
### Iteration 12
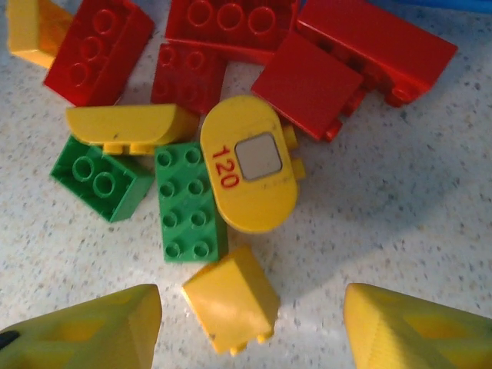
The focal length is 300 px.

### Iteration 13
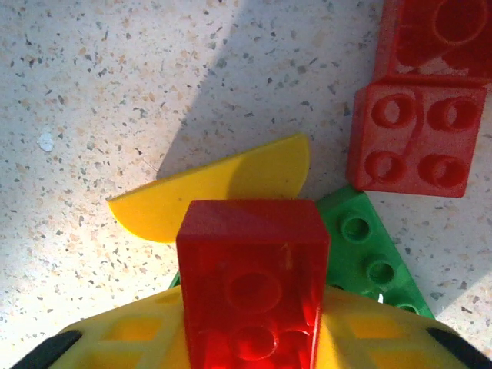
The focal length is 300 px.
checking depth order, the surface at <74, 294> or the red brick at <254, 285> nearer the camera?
the red brick at <254, 285>
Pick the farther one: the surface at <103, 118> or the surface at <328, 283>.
the surface at <103, 118>
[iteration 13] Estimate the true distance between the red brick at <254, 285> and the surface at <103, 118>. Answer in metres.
around 0.094 m
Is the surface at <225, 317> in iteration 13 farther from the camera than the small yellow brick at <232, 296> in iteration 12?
no
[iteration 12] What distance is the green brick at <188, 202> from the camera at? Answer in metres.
around 0.158 m
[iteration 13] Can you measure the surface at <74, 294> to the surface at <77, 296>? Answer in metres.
around 0.002 m
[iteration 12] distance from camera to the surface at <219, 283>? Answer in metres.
around 0.143 m
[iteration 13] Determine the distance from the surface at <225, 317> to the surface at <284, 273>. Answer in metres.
around 0.018 m
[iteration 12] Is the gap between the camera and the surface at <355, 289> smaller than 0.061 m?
no
